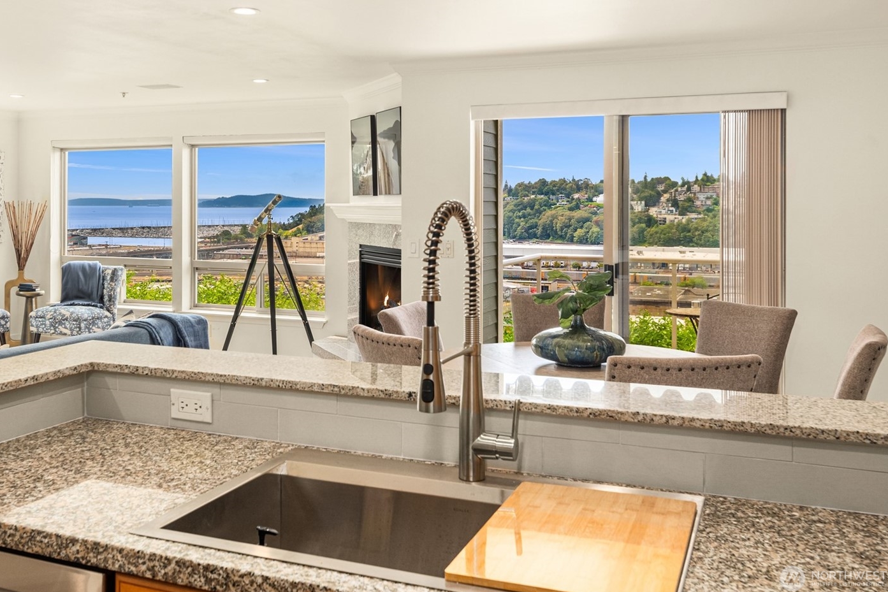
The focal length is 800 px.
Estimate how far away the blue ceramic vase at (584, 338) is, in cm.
325.2
